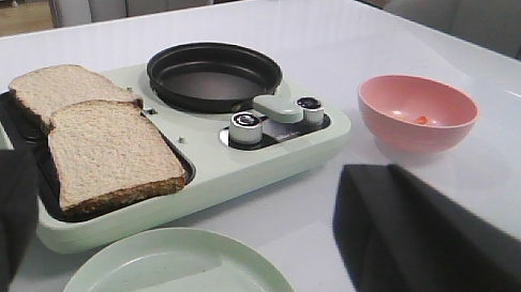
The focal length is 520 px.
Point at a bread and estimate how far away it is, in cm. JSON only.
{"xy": [115, 162], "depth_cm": 46.4}
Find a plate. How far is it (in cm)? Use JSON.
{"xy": [164, 288], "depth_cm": 42.7}
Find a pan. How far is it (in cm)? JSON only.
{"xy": [203, 77], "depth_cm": 67.2}
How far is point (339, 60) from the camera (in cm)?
87.4
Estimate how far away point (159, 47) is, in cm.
89.7
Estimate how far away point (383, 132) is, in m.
0.602
